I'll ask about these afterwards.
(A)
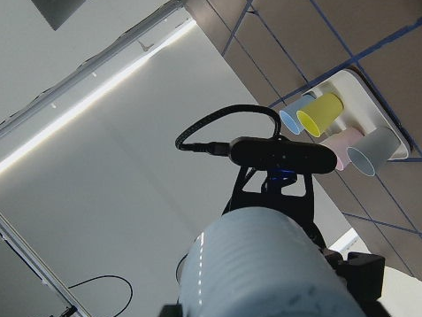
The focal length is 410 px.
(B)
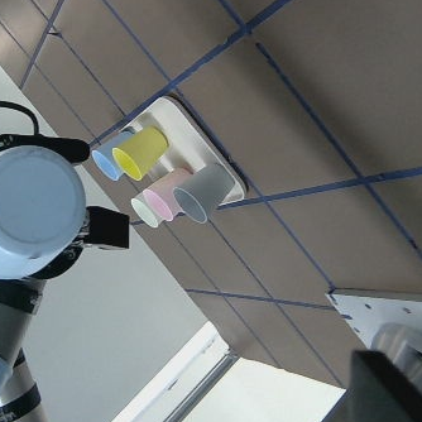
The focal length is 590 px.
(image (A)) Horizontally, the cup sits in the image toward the right.
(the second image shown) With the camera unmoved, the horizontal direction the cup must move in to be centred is right.
